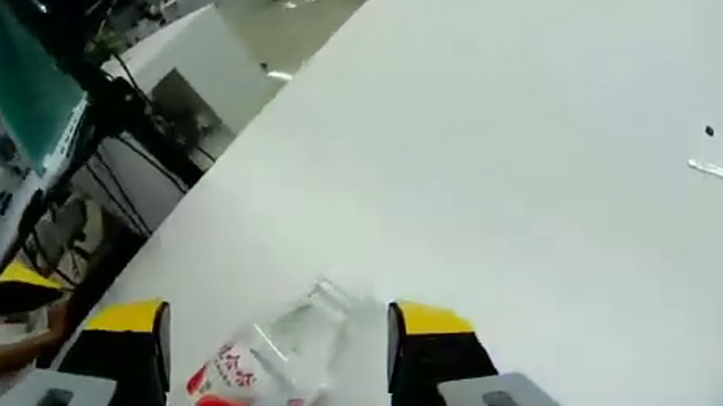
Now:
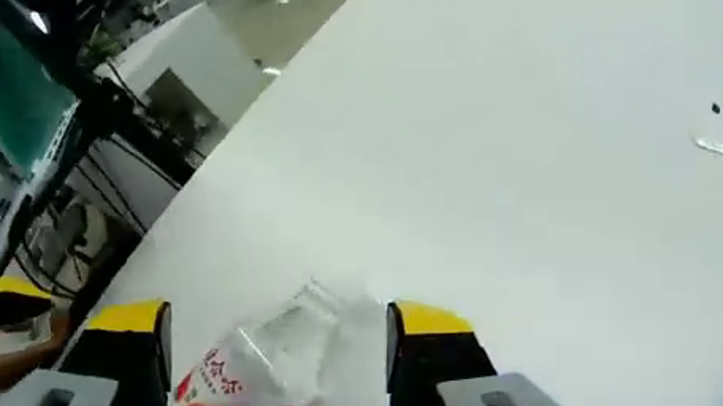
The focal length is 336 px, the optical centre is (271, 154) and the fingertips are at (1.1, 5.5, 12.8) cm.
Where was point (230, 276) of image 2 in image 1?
[238, 276]
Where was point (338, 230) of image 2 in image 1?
[345, 234]
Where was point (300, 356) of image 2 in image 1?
[308, 352]
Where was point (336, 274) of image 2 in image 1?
[342, 274]
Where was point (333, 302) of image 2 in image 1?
[344, 300]
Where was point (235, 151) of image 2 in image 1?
[243, 155]
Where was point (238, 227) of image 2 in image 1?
[246, 229]
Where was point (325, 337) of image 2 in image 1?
[334, 334]
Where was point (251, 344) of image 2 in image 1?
[265, 339]
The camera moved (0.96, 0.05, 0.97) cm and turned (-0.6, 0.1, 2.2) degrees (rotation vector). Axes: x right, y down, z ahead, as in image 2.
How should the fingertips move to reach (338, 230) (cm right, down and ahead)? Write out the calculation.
Same point in image 1: (345, 234)
Lens distortion: too large to triangulate
Estimated depth ≈ 22.1 cm
Right of the camera ≈ 4.6 cm
Down from the camera ≈ 5.2 cm
Offset = (right, down, depth) - fingertips = (4.6, 5.2, 22.1) - (1.1, 5.5, 12.8) = (3.5, -0.3, 9.3) cm
If I closed now, would that point be between the fingertips? no
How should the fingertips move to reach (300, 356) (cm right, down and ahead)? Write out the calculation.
Same point in image 1: (308, 352)
Lens distortion: too large to triangulate
Estimated depth ≈ 14.3 cm
Right of the camera ≈ 1.4 cm
Down from the camera ≈ 9.9 cm
Offset = (right, down, depth) - fingertips = (1.4, 9.9, 14.3) - (1.1, 5.5, 12.8) = (0.3, 4.4, 1.5) cm
If I closed now, would that point be between the fingertips? no
